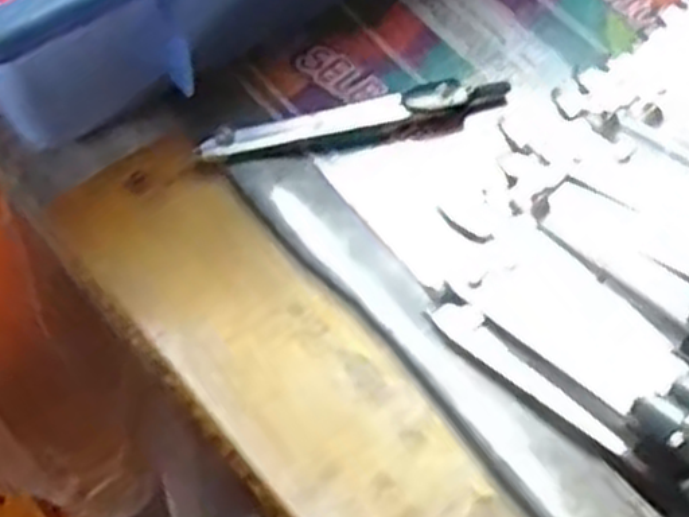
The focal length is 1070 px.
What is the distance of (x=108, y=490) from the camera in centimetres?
66.5

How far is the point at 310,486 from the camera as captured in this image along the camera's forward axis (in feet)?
1.007

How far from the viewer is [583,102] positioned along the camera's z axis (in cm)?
37.9

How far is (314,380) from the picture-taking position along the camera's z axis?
32.5 cm

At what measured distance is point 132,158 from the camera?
376 millimetres

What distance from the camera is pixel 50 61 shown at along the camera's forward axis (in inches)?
12.72

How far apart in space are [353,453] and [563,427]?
0.209 ft

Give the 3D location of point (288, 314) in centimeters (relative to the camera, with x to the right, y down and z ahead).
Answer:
(-1.7, 1.7, 33.9)

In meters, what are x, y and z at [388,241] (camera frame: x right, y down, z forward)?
(0.015, -0.006, 0.356)

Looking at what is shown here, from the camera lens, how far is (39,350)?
60.2 cm

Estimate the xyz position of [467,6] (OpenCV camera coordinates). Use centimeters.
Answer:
(4.9, -10.0, 41.5)

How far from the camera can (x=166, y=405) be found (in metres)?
0.637

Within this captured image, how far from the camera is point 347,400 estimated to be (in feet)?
1.052
